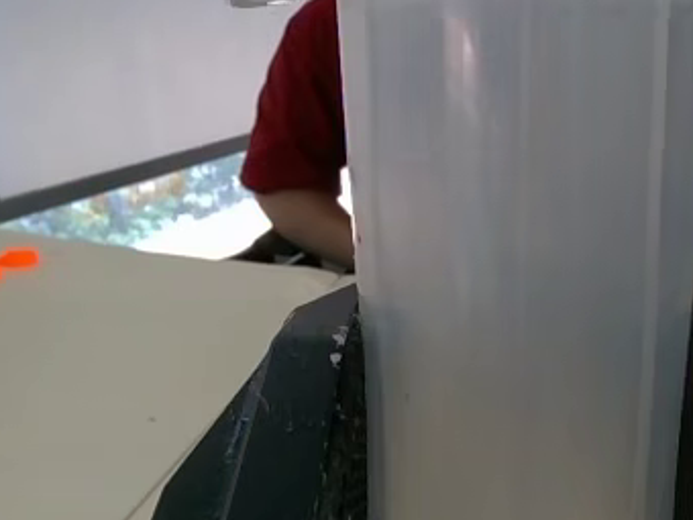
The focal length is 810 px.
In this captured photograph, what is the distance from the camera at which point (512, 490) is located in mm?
77

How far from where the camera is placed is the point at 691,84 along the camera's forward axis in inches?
2.73

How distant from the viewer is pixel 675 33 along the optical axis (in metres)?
0.067

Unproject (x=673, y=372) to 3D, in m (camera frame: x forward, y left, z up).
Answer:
(0.075, -0.032, -0.011)

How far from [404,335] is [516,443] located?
1.5 cm

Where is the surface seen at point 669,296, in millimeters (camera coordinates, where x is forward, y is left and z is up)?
(73, -30, -4)

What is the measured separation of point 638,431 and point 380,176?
0.035 meters

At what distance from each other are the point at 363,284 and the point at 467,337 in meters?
0.014

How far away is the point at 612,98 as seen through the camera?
0.221 ft

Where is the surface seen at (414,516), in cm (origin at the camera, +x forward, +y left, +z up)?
(8.4, -0.7, -2.7)

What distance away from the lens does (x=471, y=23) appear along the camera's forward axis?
68mm

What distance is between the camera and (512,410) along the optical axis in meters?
0.075

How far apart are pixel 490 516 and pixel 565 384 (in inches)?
0.64

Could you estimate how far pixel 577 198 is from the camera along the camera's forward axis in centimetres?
6.9

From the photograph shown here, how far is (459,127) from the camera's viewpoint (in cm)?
7.1

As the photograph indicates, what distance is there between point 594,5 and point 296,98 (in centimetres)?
86.9

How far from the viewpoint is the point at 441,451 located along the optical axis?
7.9 centimetres
